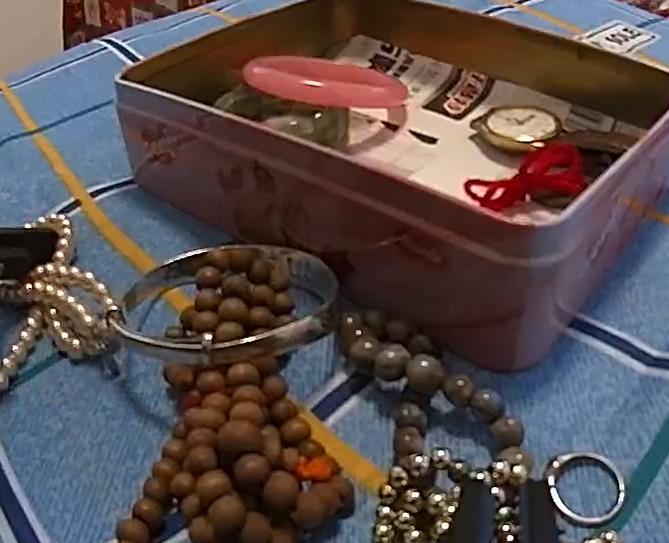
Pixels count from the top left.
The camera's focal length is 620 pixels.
[request] Distance of the pink tin at (409, 254) from the lens? Measure in centimetres.
[reply] Estimated at 15.7 centimetres.
[request] is the spot at (668, 293) nearer to camera compared to the spot at (526, 448)
Reply YES or NO.
[reply] NO
[request] Work out how far the spot at (591, 203) is from the camera's viewpoint. Measure in centimetres.
[reply] Roughly 14.2 centimetres from the viewpoint.
[request] Find the distance between the spot at (306, 209) and the camera. Measure in centimetres.
[reply] Around 17.9 centimetres.
